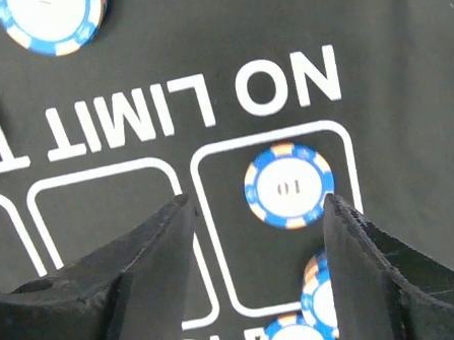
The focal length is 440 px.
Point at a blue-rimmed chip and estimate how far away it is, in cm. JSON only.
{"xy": [287, 176], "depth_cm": 19.5}
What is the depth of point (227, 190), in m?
0.200
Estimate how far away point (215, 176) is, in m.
0.198
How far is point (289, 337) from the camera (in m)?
0.229
